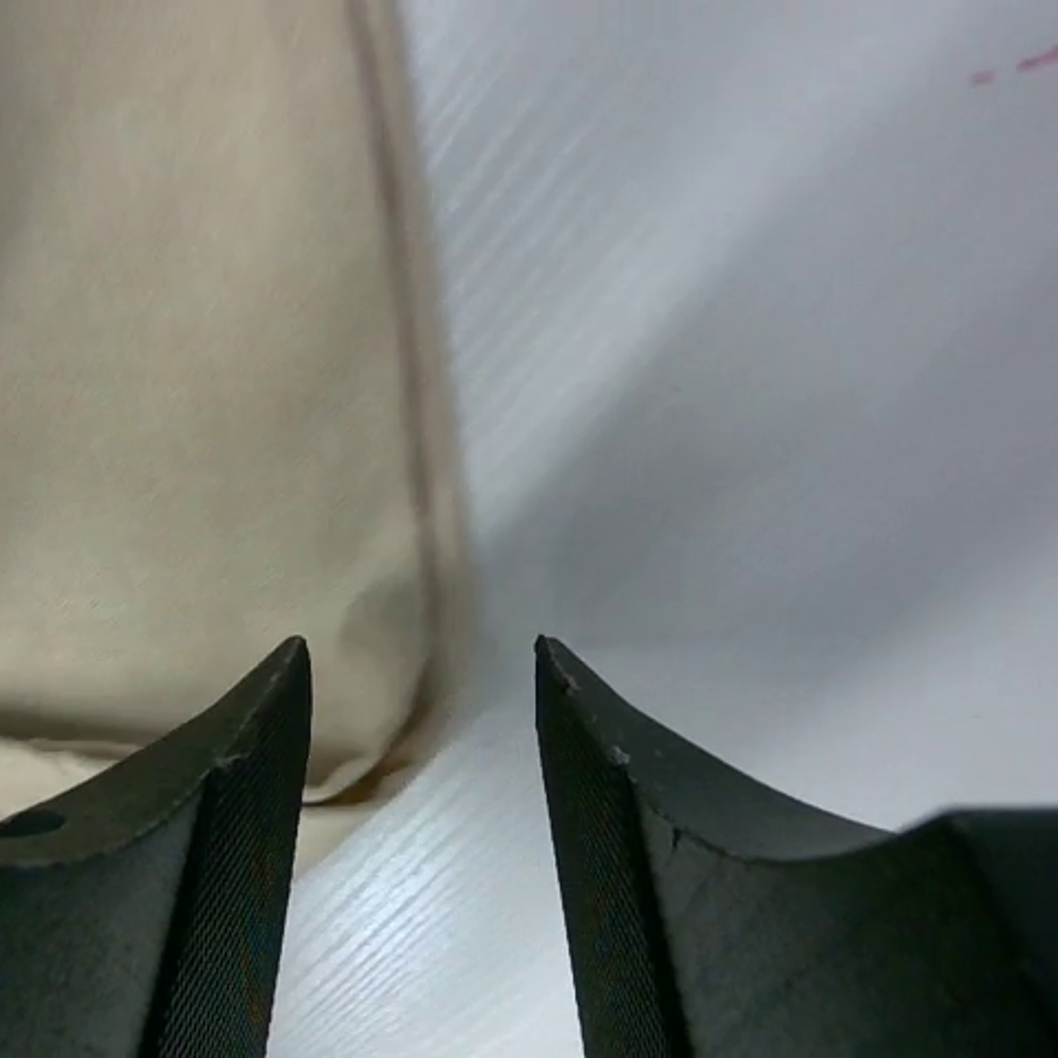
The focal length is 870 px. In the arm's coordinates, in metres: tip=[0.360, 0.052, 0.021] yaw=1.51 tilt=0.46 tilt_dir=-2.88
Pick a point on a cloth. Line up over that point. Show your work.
Cloth: at (89, 428)
Where the gripper would land: (429, 617)
Error right in the image ~ -0.062 m
Error up in the image ~ 0.034 m
Image right, in the arm's axes = (cos(yaw), sin(yaw)) = (cos(1.51), sin(1.51)) = (0.061, 0.998)
Image up, in the arm's axes = (-sin(yaw), cos(yaw)) = (-0.998, 0.061)
Move = error right * image right + error up * image up = -0.062 * (0.061, 0.998) + 0.034 * (-0.998, 0.061) = (-0.038, -0.060) m
New position = tip + move = (0.360, 0.052) + (-0.038, -0.060) = (0.322, -0.008) m
Length of the move = sqrt((-0.038)**2 + (-0.060)**2) = 0.071 m
Lined up before moving (within 0.02 m)? 0.071 >= 0.02, so no
